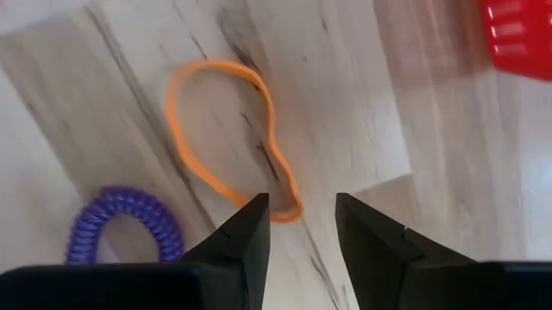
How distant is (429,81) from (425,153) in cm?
3.1

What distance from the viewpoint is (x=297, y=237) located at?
0.408 ft

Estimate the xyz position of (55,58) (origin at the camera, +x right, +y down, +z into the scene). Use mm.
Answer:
(-80, -34, 97)

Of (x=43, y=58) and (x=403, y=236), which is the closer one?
(x=403, y=236)

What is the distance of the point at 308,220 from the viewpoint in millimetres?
123

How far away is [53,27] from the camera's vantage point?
0.095 meters

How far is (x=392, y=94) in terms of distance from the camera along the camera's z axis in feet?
0.373

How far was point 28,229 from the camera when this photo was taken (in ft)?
0.362

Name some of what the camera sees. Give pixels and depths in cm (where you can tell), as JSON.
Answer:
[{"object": "orange band", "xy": [231, 134]}, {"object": "purple coil", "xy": [122, 226], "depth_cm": 11.3}]

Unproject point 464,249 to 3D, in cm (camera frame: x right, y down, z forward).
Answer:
(9.0, 4.7, 13.6)

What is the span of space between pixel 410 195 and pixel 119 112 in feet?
0.412

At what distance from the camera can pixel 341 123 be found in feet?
0.375

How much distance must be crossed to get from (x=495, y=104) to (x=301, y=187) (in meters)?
0.091

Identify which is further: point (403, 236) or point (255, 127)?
point (255, 127)

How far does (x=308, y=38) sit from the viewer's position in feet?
0.344

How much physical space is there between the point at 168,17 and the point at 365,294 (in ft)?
0.363

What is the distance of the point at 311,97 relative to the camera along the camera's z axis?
0.110 meters
